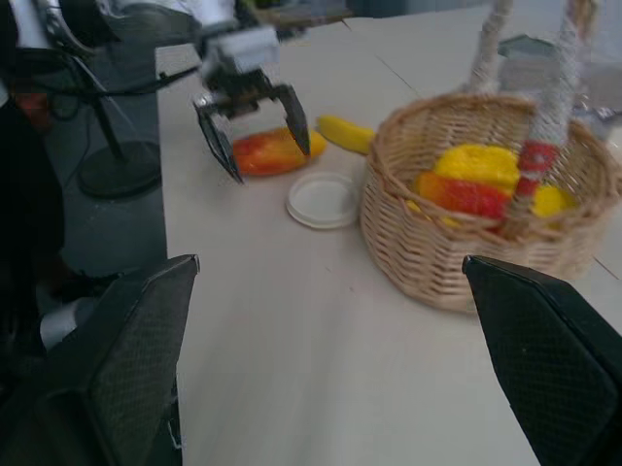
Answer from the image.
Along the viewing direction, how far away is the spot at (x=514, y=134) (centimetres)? 38.6 centimetres
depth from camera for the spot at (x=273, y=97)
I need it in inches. 14.8 inches
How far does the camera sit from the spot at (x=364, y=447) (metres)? 0.251 metres
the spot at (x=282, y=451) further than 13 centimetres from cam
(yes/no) yes
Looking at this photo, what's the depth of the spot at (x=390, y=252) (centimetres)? 31.5 centimetres
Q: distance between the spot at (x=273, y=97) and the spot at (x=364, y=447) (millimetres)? 311 millimetres
